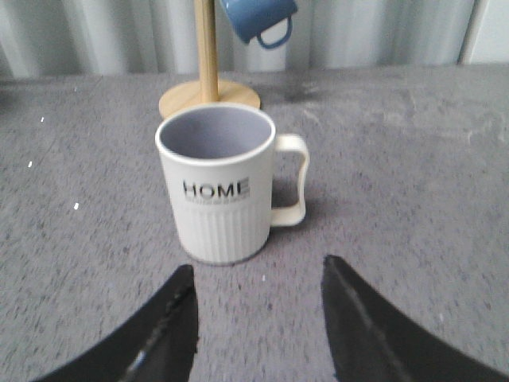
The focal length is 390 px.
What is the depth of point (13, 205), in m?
0.358
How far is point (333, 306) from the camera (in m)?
0.107
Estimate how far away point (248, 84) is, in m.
0.565
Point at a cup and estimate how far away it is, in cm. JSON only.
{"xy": [216, 187], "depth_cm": 24.6}
